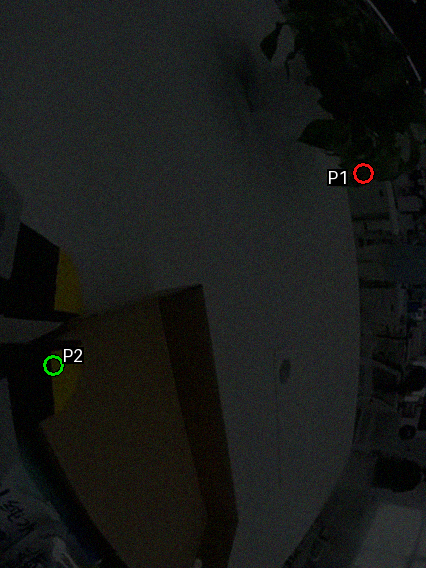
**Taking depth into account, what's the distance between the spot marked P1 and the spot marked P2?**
Just about 50.2 cm.

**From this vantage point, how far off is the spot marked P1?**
Close to 40.6 cm.

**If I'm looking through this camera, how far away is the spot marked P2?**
It's about 7.9 cm away.

